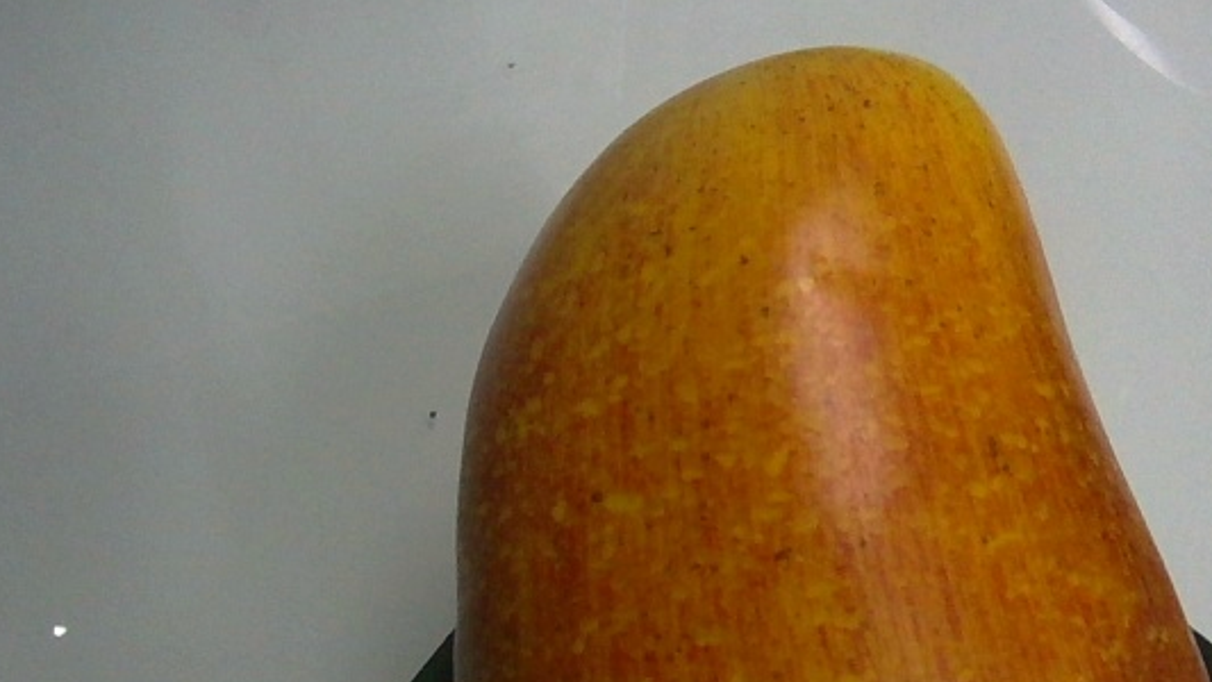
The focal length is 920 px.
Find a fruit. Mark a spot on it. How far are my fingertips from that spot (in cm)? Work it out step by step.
Where the fingertips would meet: at (803, 605), depth ≈ 10.0 cm
Fruit: at (826, 542), depth ≈ 5.7 cm
Forward = object depth − fingertip depth = 5.7 − 10.0 = -4.3 cm
Right of the fingertips ≈ -0.2 cm
Down from the fingertips ≈ -1.4 cm
Straight-line distance = √(forward² + right² + down²) = √((-4.3)² + (-0.2)² + (-1.4)²) = 4.5 cm
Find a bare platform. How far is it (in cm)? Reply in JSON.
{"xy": [226, 289], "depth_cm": 15.4}
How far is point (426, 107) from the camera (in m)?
0.172
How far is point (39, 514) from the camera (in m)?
0.137
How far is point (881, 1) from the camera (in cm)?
19.9
